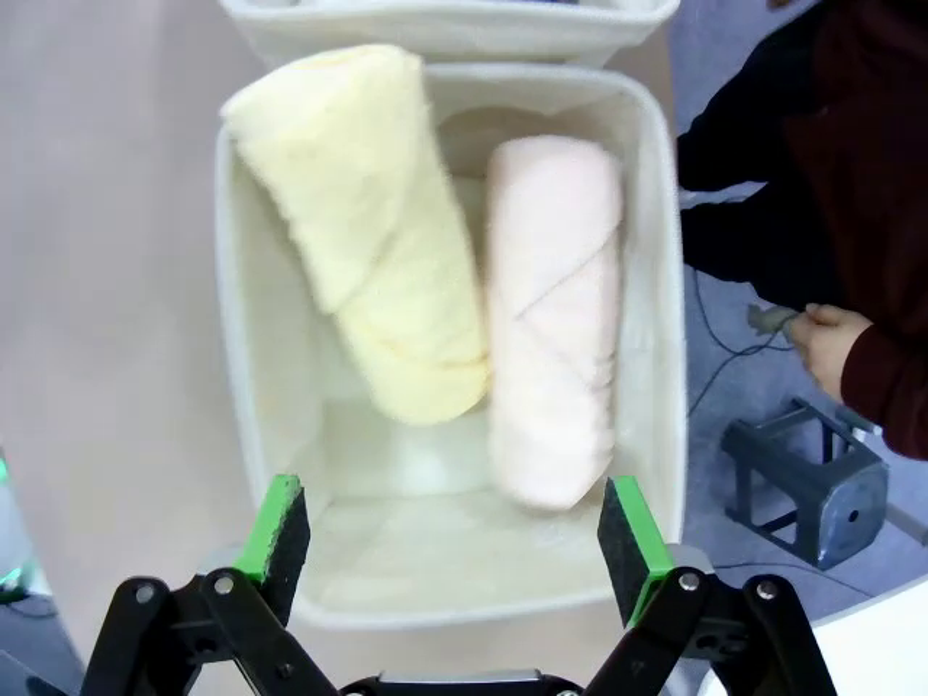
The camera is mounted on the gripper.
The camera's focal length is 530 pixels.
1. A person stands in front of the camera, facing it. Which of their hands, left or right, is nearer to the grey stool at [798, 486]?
Left.
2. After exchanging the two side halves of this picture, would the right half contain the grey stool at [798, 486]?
No.
